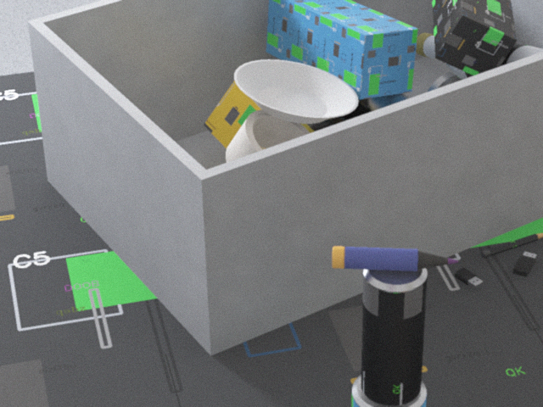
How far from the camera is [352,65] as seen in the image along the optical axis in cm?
166.4

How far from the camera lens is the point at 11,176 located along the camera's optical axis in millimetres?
1796

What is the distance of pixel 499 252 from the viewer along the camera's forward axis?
1.64m

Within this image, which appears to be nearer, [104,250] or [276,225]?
[276,225]

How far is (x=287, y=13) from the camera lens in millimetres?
1765

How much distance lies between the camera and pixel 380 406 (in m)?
1.26

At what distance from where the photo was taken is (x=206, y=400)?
1450 millimetres

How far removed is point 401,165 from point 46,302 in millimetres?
417

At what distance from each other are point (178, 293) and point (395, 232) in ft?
0.81

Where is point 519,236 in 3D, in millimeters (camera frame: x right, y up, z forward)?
(287, -39, 1672)

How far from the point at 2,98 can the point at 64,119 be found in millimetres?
322

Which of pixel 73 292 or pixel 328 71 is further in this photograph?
pixel 328 71

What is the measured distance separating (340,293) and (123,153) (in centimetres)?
28.0

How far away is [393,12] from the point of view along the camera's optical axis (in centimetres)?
195.2

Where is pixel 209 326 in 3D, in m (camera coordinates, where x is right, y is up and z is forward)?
(-0.063, -0.127, 1.485)

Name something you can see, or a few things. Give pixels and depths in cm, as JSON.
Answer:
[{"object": "marker", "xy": [385, 259], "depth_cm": 118.8}, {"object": "can", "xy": [393, 335], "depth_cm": 120.8}]

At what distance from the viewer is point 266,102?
1.62 metres

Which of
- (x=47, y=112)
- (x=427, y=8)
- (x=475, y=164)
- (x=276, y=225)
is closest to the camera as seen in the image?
(x=276, y=225)
